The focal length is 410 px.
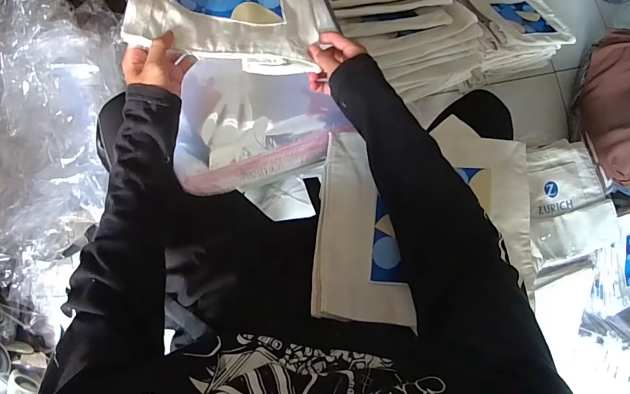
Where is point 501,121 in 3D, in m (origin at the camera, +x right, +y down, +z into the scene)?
(0.292, -0.101, 0.572)

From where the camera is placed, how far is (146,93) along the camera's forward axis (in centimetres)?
39.4

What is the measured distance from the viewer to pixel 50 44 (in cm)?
61.4

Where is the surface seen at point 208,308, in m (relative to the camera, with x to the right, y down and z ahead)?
(-0.121, 0.136, 0.464)

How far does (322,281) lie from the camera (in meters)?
0.451

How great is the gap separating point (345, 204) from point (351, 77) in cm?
15.4

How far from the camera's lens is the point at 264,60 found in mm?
465

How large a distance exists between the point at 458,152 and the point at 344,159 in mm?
157

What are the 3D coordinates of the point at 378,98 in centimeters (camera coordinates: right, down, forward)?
(7.1, -10.5, 43.3)

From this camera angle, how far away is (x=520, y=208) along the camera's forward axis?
1.627 ft

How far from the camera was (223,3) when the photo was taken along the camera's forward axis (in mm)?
453

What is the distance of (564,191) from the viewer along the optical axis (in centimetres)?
77.7

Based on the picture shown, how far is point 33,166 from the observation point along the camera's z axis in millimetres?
631

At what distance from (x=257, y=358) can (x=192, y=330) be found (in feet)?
0.429

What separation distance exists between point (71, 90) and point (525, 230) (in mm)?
801

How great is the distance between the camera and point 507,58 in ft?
3.197

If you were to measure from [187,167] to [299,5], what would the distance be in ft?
0.887
